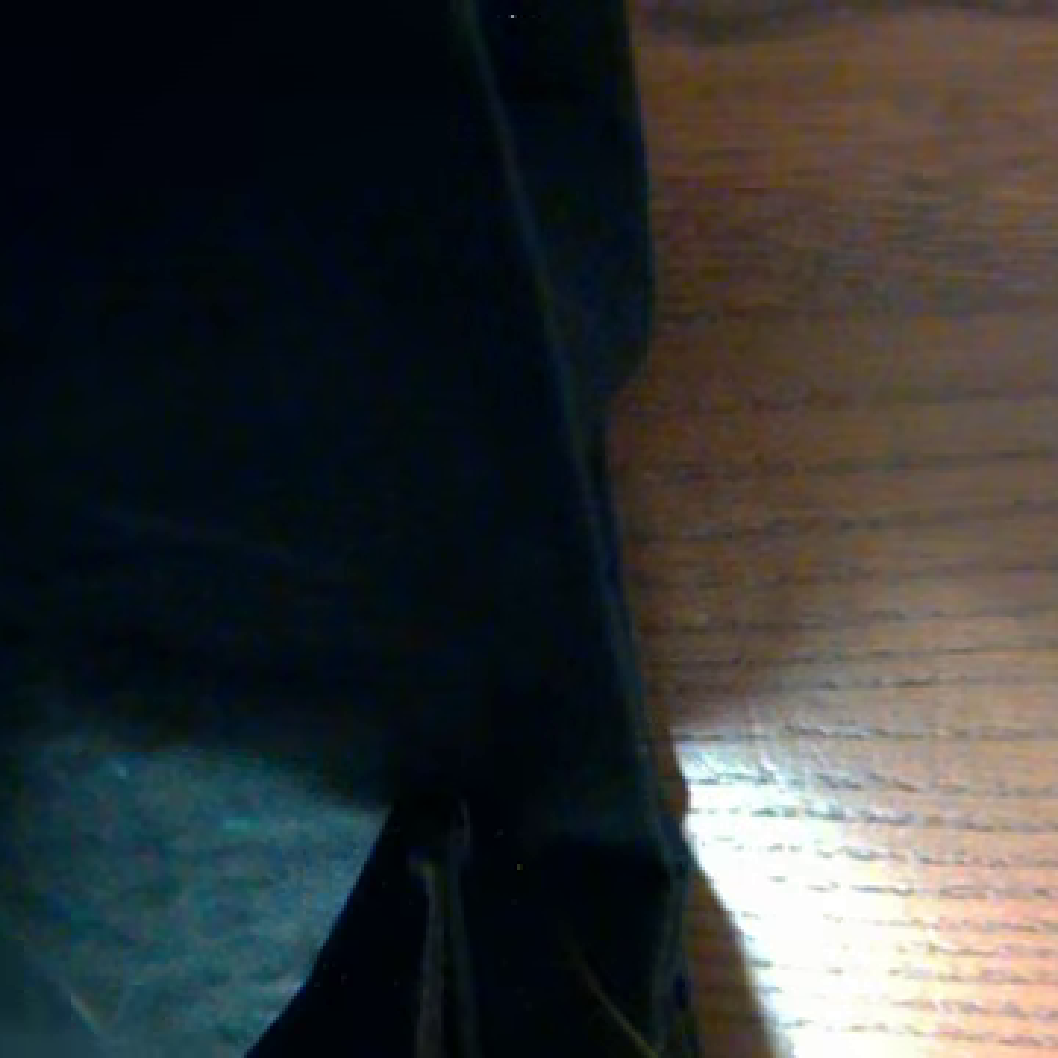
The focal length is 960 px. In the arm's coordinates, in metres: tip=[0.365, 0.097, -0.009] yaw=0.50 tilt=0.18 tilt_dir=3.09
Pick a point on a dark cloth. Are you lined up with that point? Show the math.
Dark cloth: at (95, 442)
Where the gripper would land: (440, 856)
Offset right in the picture ~ -0.032 m
Offset up in the picture ~ 0.041 m
Picture right, in the arm's axes = (cos(yaw), sin(yaw)) = (cos(0.50), sin(0.50)) = (0.878, 0.479)
Picture up, in the arm's axes = (-sin(yaw), cos(yaw)) = (-0.479, 0.878)
Move = offset right * picture right + offset up * picture up = -0.032 * (0.878, 0.479) + 0.041 * (-0.479, 0.878) = (-0.048, 0.021) m
Goal = tip + move = (0.365, 0.097) + (-0.048, 0.021) = (0.317, 0.118) m
Distance to move = sqrt((-0.048)**2 + 0.021**2) = 0.052 m
Lined up (within 0.02 m)? 0.052 >= 0.02, so no
